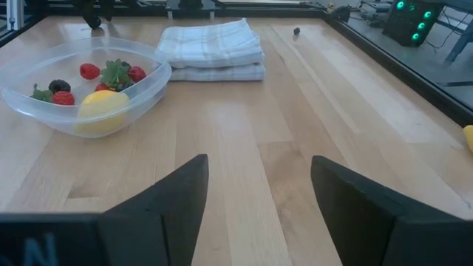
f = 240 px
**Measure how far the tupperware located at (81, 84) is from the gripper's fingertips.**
About 34.6 centimeters straight-line.

